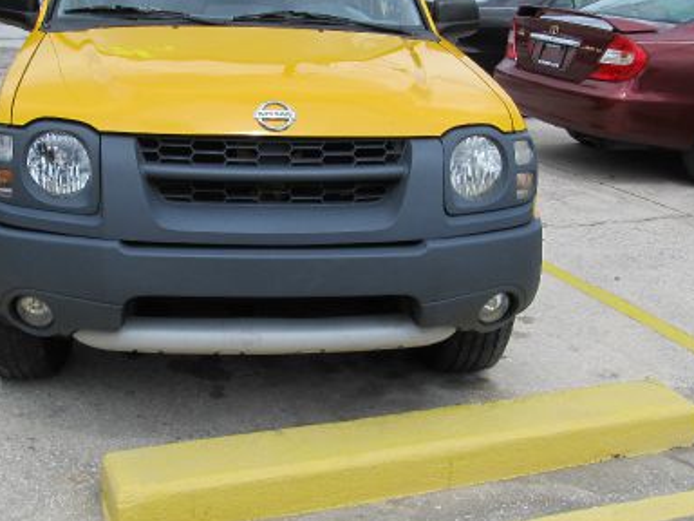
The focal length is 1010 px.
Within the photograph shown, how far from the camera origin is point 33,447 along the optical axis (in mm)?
3504

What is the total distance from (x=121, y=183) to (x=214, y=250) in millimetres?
348

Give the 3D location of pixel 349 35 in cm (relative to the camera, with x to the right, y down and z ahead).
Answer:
(1, -93, 419)

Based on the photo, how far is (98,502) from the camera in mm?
3202

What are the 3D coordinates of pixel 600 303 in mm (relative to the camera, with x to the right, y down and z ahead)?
(1291, 215, 5278)

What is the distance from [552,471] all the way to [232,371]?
1.34 m

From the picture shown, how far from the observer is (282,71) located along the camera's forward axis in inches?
136

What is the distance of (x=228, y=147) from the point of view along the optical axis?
3138mm

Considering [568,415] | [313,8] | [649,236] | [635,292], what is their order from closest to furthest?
[568,415] → [313,8] → [635,292] → [649,236]

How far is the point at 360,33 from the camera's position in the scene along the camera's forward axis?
14.0ft

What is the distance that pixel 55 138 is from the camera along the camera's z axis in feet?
10.2

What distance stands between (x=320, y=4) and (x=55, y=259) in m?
1.95

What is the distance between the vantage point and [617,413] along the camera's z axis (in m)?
3.75

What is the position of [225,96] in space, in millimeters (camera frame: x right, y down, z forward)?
(-388, -520, 3197)

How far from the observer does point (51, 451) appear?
3.49m

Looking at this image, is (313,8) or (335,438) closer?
(335,438)

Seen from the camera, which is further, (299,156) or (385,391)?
(385,391)

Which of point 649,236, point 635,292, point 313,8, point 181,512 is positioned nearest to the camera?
point 181,512

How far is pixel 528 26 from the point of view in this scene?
821cm

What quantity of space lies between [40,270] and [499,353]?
187 cm

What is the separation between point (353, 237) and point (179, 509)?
38.7 inches

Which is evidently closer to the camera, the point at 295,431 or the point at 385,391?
the point at 295,431

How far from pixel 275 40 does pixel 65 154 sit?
111cm
